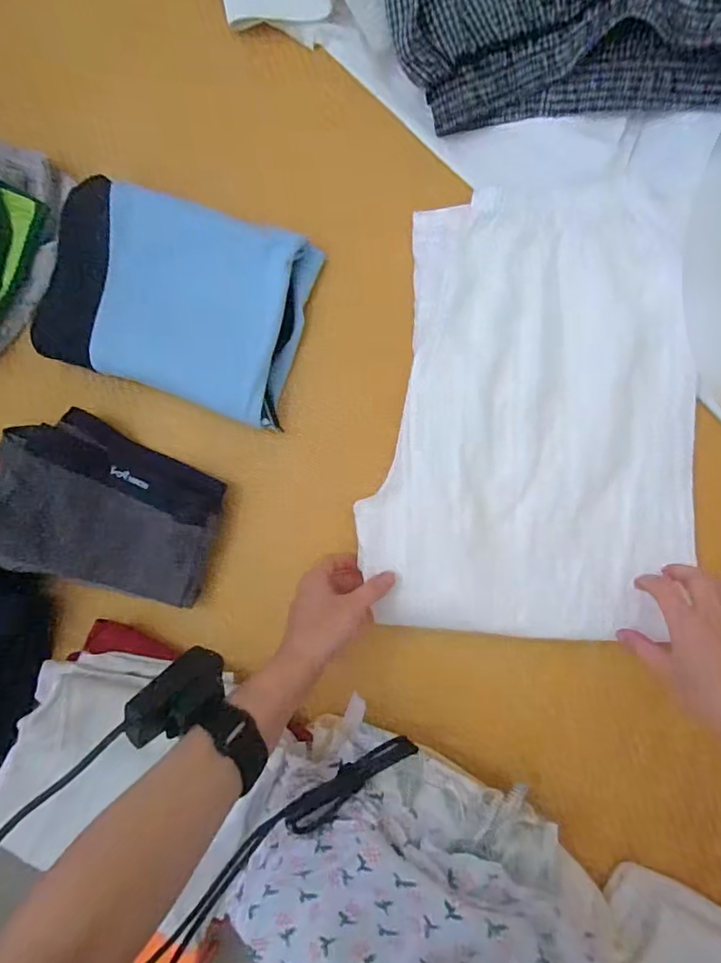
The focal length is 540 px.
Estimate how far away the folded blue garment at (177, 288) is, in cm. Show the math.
Edge pixels: (55, 264), (301, 338)
True span ~ 25.3 cm
Span in the image = sqrt((301 - 55)**2 + (338 - 264)**2) = 257 px
Depth = focal length * true span / span in the image = 540 * 25.3 / 257 = 53.2 cm
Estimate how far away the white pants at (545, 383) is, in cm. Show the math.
Edge pixels: (524, 197), (524, 638)
True span ~ 39.6 cm
Span in the image = 638 - 197 = 441 px
Depth = focal length * true span / span in the image = 540 * 39.6 / 441 = 48.5 cm
